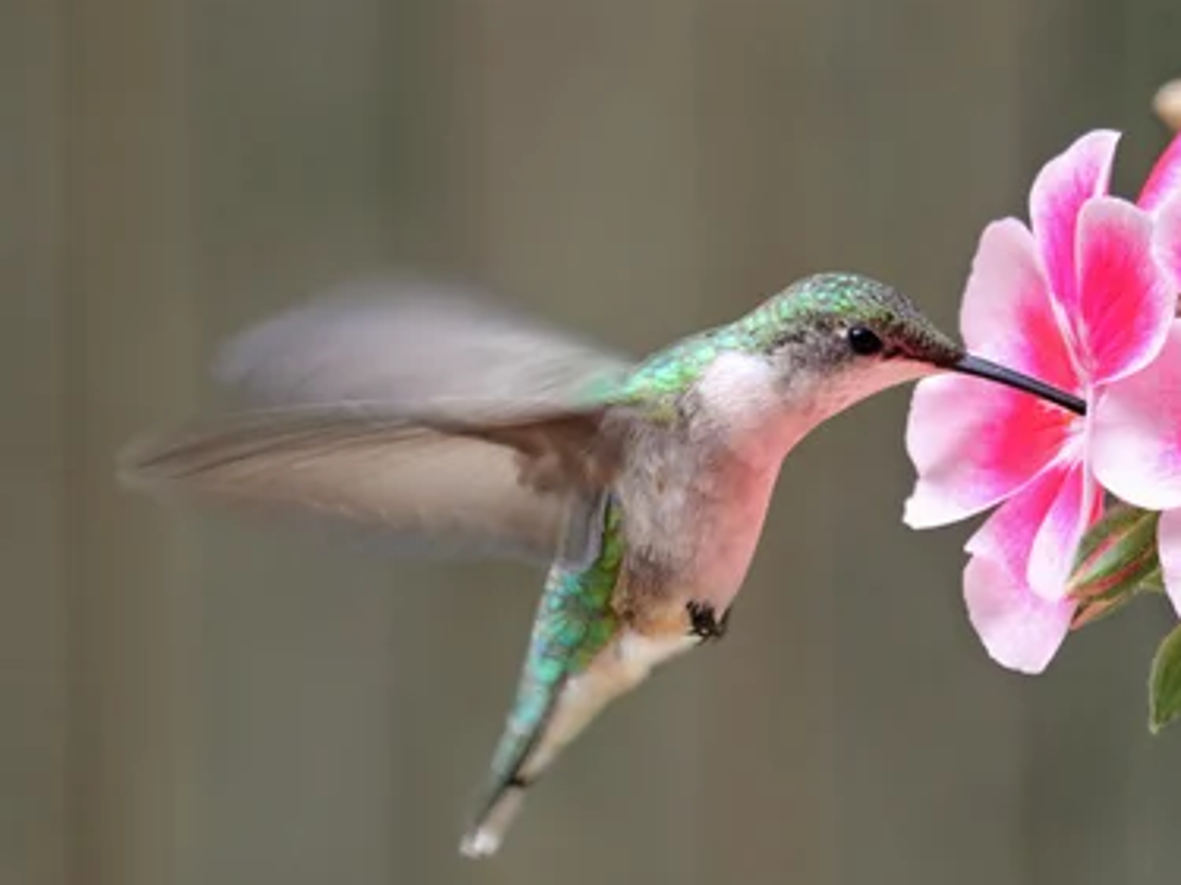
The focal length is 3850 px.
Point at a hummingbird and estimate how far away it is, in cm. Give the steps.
Position in the image: (546, 464)
Opposite edges: (121, 473), (1075, 407)
Span in the image = sqrt((1075 - 121)**2 + (473 - 407)**2) = 956 px
Actual span ~ 11.0 cm
Depth = focal length * actual span / span in the image = 3850 * 11.0 / 956 = 44.3 cm
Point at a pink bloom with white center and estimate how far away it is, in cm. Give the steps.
Position in the image: (1031, 442)
Opposite edges: (993, 656), (1094, 133)
Span in the image = sqrt((1094 - 993)**2 + (656 - 133)**2) = 533 px
Actual span ~ 5.0 cm
Depth = focal length * actual span / span in the image = 3850 * 5.0 / 533 = 36.1 cm
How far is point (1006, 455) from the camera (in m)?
0.373
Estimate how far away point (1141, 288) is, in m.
0.346
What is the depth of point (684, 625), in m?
0.450
